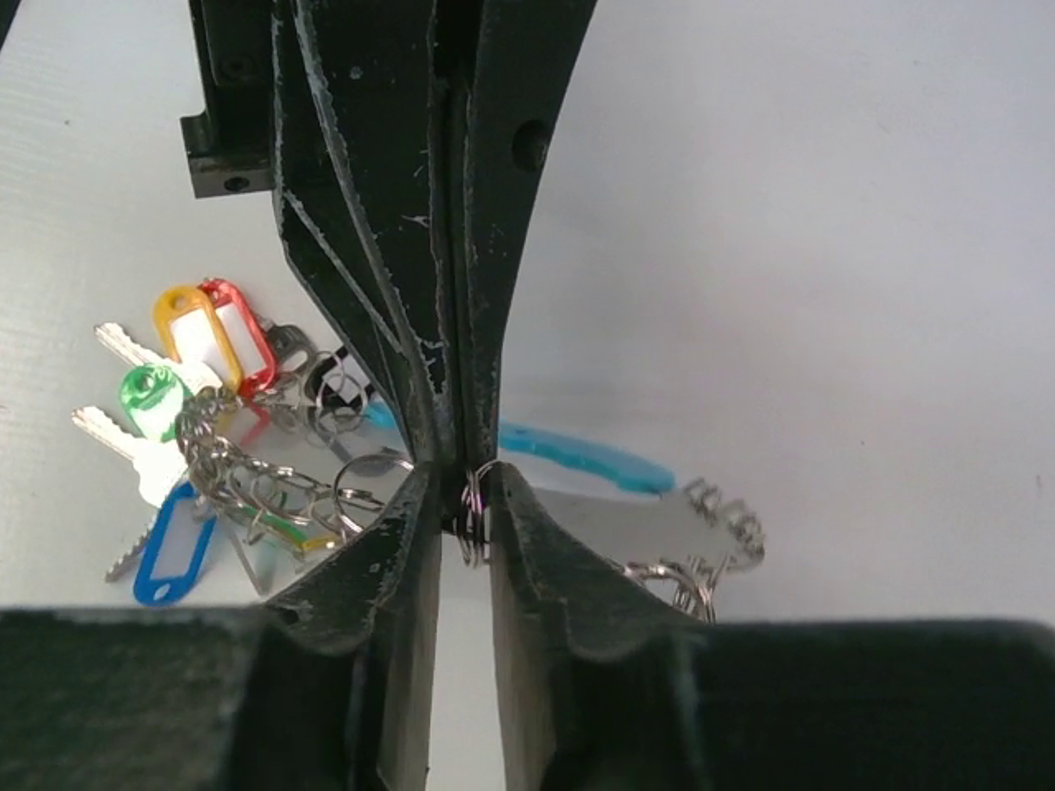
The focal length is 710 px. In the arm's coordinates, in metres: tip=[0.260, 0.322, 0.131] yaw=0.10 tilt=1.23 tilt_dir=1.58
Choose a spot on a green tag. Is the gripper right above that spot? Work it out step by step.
Green tag: at (154, 394)
Where the gripper would land: (463, 477)
Offset right in the image ≈ -0.084 m
Offset up in the image ≈ 0.051 m
Image right, in the arm's axes = (cos(yaw), sin(yaw)) = (cos(0.10), sin(0.10)) = (0.995, 0.100)
Image up, in the arm's axes = (-sin(yaw), cos(yaw)) = (-0.100, 0.995)
Move = offset right * image right + offset up * image up = -0.084 * (0.995, 0.100) + 0.051 * (-0.100, 0.995) = (-0.089, 0.042) m
Target = tip + move = (0.260, 0.322) + (-0.089, 0.042) = (0.171, 0.364) m
Length of the move = sqrt((-0.089)^2 + 0.042^2) = 0.098 m
Lined up (within 0.02 m)? 0.098 >= 0.02, so no
